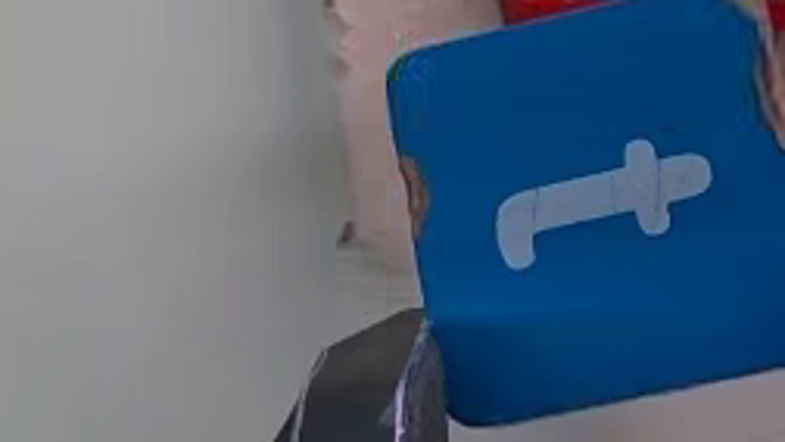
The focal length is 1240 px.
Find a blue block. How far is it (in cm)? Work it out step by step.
Pixel: (615, 235)
Edge pixels: (566, 17), (647, 391)
Size in pixels = sqrt((647 - 566)^2 + (391 - 17)^2) = 383 px
True size ≈ 3.1 cm
Distance from the camera = focal length * true size / size in pixels = 1240 * 3.1 / 383 = 10.0 cm
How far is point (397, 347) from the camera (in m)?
0.093
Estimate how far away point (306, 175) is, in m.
0.129
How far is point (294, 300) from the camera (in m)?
0.125
